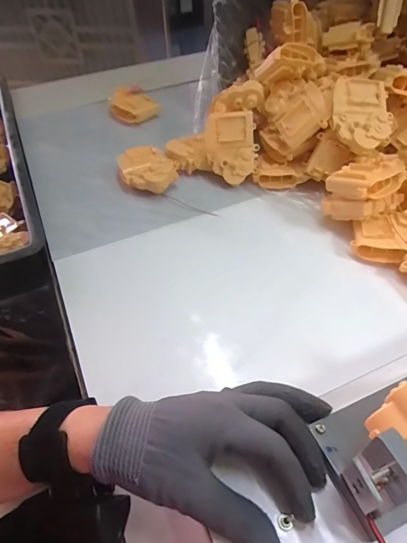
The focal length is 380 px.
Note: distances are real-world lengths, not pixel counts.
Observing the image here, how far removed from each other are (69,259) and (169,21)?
5.013 feet

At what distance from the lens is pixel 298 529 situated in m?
0.224

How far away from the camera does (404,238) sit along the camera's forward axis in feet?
1.420

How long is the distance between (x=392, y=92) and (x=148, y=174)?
0.330m

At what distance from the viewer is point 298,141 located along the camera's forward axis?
0.489 m

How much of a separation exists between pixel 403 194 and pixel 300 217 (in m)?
0.128

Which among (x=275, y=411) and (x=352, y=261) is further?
(x=352, y=261)

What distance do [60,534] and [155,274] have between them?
300 millimetres

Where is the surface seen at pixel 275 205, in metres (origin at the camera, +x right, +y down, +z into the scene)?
(0.099, -0.090, 0.523)

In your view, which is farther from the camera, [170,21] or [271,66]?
[170,21]

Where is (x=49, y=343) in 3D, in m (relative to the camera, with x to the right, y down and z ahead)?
(-0.215, 0.100, 0.529)

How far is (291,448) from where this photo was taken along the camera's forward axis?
0.235 meters

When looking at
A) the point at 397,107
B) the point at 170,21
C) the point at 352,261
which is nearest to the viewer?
the point at 352,261

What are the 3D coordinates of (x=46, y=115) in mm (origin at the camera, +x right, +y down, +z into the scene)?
(-285, -284, 689)

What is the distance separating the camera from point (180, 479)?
0.222 meters

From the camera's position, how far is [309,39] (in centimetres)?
54.1

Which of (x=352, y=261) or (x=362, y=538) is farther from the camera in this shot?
(x=352, y=261)

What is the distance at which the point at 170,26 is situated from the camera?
1.608 m

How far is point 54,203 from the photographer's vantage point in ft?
1.745

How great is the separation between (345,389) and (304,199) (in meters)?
0.314

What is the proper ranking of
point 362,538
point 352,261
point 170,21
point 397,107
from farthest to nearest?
point 170,21 → point 397,107 → point 352,261 → point 362,538

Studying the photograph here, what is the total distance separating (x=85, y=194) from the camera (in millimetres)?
549

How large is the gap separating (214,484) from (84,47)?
65.35 inches
